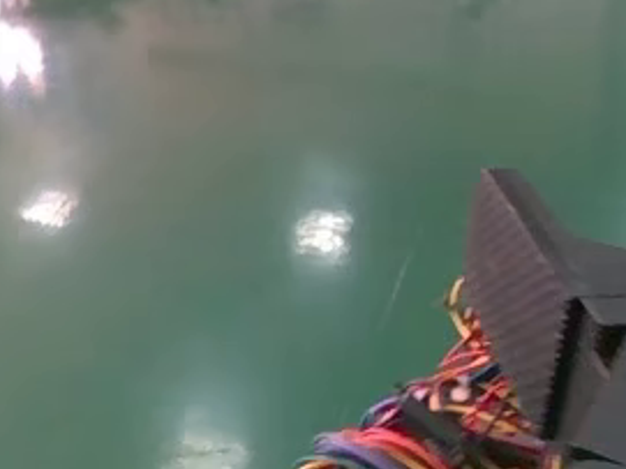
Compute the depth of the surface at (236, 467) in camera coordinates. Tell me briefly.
Relative to the camera, the surface at (236, 467) sits at a depth of 73.8 inches.
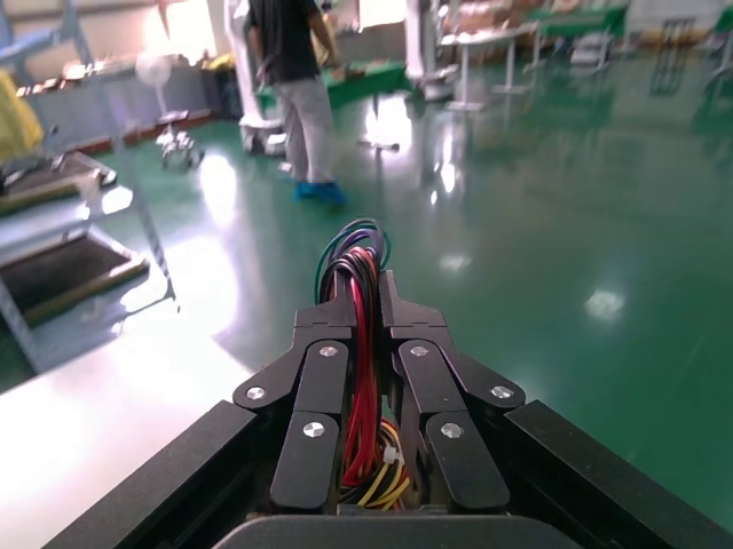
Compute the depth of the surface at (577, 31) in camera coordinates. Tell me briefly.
Relative to the camera, the surface at (577, 31) sits at a depth of 279.9 inches.
